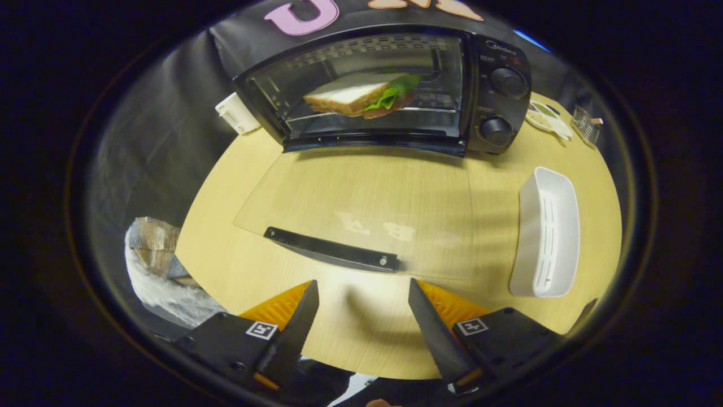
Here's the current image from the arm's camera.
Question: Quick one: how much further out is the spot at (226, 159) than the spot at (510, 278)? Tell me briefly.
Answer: by 25.6 centimeters

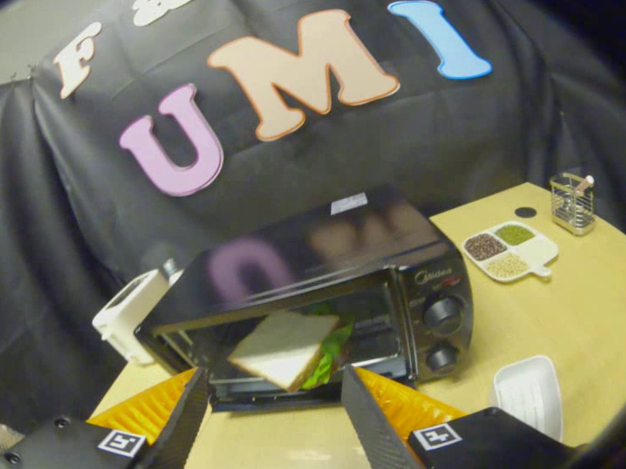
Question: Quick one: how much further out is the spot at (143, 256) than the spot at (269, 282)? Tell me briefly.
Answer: by 55.7 centimeters

